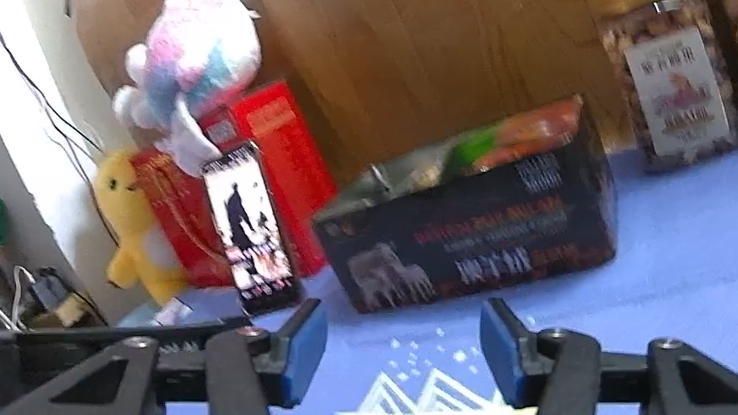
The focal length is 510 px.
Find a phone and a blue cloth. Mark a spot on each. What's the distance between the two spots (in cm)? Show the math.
Phone: at (256, 248), depth ≈ 46.6 cm
Blue cloth: at (731, 261), depth ≈ 22.7 cm
Gap across the image ≈ 31.0 cm
Depth gap = 46.6 − 22.7 = 23.9 cm
Total distance = √(gap across the image² + depth gap²) = √(31.0² + 23.9²) = 39.1 cm
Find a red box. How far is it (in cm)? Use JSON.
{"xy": [268, 115], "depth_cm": 50.7}
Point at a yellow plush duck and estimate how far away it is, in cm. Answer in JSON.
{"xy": [146, 258], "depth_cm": 60.9}
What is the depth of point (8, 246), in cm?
77.3
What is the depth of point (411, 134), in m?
0.551
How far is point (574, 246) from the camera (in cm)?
29.3
